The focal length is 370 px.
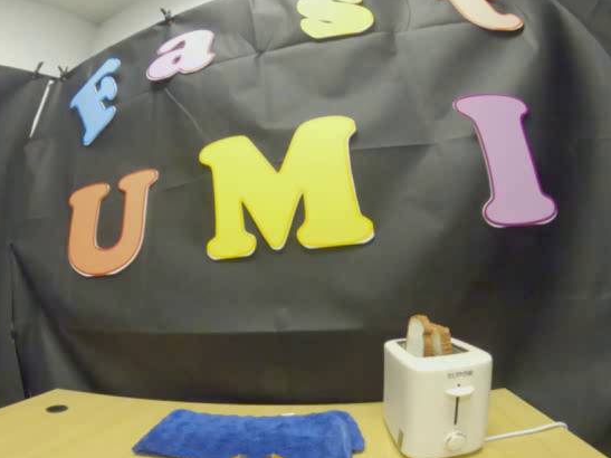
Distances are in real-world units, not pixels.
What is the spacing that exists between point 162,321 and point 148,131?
1.874 ft

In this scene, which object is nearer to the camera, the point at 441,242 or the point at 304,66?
the point at 441,242

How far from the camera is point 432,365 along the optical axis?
38.5 cm

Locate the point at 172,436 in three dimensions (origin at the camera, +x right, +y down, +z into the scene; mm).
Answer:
(-203, 358, 459)

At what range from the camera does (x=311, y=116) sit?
74.8 centimetres

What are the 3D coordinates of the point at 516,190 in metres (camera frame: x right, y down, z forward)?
(0.359, -0.099, 0.559)

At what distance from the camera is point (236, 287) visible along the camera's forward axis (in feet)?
2.300

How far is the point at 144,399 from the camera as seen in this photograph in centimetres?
67.9

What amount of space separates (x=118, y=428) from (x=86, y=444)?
8.3 cm

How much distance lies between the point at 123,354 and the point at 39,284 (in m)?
0.382

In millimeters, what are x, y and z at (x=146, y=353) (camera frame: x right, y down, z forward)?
(-354, 304, 725)

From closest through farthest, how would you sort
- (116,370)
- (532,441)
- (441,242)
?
(532,441) < (441,242) < (116,370)

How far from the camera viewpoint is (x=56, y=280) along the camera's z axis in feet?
2.717

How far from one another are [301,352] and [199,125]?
0.628m

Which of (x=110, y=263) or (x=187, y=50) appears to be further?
(x=187, y=50)

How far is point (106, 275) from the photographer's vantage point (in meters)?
0.801

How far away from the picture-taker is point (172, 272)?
75.2 cm

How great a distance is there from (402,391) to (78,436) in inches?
21.74

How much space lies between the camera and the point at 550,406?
19.65 inches

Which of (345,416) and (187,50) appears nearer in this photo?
(345,416)

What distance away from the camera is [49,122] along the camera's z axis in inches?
41.51

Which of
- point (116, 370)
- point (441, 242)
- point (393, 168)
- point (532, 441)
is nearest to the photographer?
point (532, 441)

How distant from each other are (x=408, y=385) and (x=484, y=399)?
101 millimetres
